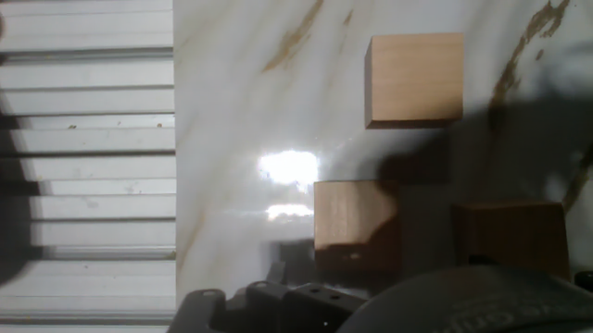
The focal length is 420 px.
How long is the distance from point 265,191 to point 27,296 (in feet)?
0.60

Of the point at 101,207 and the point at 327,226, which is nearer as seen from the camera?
the point at 327,226

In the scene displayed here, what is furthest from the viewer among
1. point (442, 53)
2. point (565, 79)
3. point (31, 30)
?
point (31, 30)

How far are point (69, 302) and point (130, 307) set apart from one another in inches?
1.70

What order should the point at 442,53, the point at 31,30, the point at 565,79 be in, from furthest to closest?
1. the point at 31,30
2. the point at 565,79
3. the point at 442,53

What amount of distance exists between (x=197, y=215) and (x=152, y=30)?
13.3 centimetres

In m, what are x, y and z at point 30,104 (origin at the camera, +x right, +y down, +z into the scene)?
(-0.193, -0.046, 0.298)

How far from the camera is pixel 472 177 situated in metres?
0.28

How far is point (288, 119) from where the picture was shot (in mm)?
287

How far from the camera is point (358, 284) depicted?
0.28 meters

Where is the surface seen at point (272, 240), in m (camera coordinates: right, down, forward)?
(-0.020, 0.049, 0.286)

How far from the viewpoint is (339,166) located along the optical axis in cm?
28.5

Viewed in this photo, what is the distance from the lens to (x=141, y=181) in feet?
0.96

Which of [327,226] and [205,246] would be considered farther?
[205,246]

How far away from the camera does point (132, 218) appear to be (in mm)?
293

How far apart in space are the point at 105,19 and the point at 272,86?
12.7 centimetres

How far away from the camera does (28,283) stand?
0.969ft

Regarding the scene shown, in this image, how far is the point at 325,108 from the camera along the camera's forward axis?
0.29m

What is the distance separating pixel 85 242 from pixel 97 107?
0.10 m

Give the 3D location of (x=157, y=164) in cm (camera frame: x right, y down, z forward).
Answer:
(-10.1, -0.3, 29.3)

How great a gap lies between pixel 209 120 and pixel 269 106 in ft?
0.14

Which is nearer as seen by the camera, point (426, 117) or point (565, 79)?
point (426, 117)

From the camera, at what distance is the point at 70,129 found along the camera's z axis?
0.30 m
